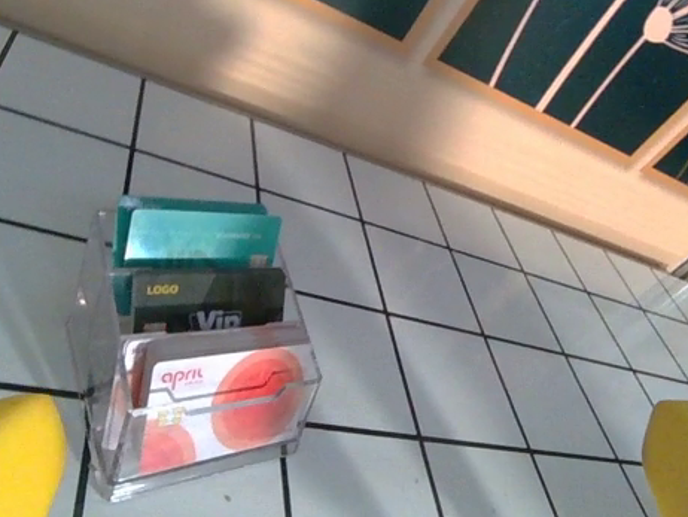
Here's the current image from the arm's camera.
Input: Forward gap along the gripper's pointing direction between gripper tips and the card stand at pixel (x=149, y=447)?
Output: 11.7 centimeters
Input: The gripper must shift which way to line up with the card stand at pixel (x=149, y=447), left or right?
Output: left
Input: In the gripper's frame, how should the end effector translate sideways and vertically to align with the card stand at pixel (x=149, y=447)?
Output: 8.8 centimeters to the left / 13.5 centimeters down
